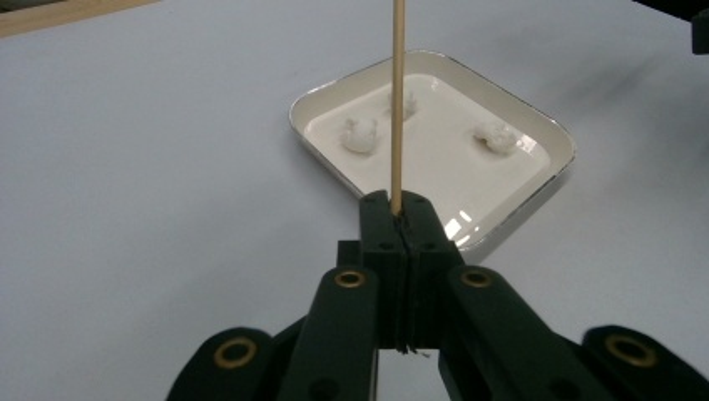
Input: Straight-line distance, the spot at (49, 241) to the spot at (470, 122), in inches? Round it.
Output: 11 in
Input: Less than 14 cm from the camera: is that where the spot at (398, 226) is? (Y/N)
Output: Y
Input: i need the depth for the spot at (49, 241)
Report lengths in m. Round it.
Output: 0.19 m
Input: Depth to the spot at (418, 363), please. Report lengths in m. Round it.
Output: 0.16 m
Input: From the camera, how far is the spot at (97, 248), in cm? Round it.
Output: 19 cm
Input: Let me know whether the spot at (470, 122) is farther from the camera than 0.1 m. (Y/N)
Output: Y
